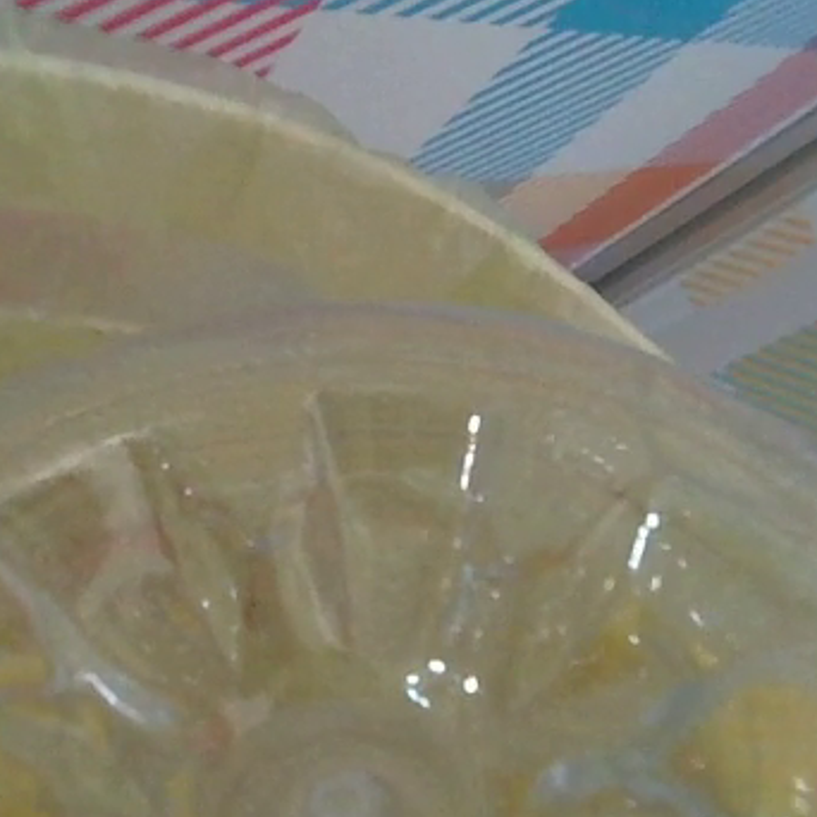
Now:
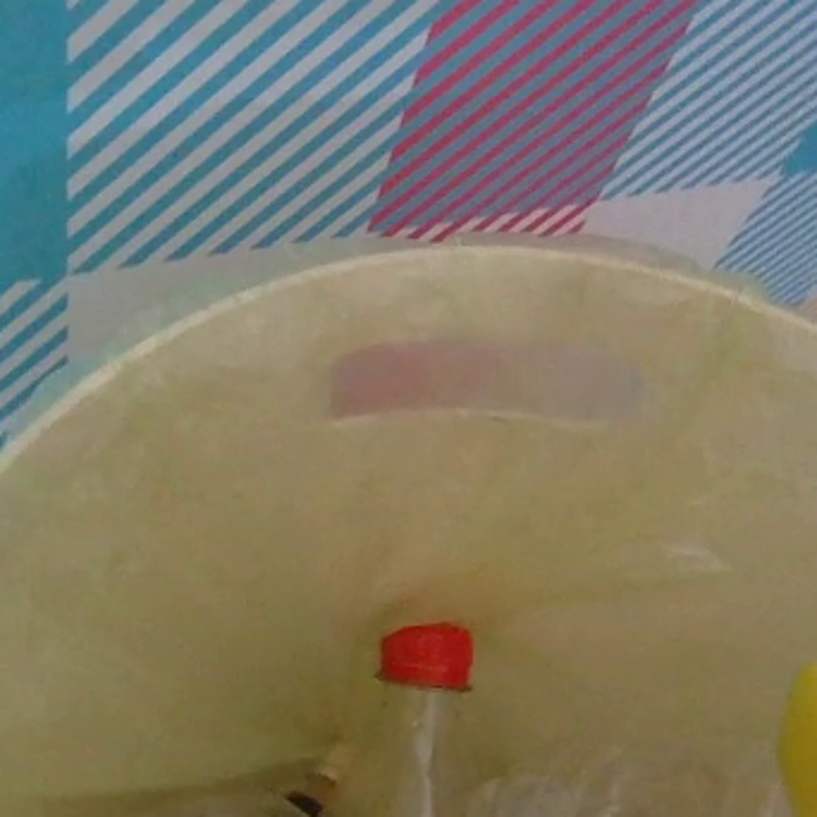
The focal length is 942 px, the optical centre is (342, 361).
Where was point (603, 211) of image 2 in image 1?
[324, 24]
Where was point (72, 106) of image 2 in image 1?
out of view
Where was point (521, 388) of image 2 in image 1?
[142, 295]
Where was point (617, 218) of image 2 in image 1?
[342, 39]
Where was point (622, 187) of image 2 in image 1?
out of view
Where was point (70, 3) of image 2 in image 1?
out of view
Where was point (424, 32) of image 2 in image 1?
out of view
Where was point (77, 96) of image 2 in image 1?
out of view
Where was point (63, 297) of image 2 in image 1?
out of view
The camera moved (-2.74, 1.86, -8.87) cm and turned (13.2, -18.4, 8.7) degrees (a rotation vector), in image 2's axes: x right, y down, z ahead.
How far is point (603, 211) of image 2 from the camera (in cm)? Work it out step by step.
Same point in image 1: (324, 24)
Lens distortion: small
Corrected for the turn = (324, 24) rotated by (-13.2, 18.4, -8.7) degrees = (593, 230)
Disparity in y = 230 - 211 = 19 px
Pixels from centre = 230 - 361 = -131 px
Depth = (focal length · move down - pixels from centre · move ahead) / disparity = (942 · 1.86 - (-131) · (-8.87)) / 19 = (1752.12 - 1161.97) / 19 = 590.15 / 19 = 31.1 cm
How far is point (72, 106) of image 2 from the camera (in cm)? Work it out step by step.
Same point in image 1: out of view, so can't triangulate
Depth by eye ≈ 20.4 cm
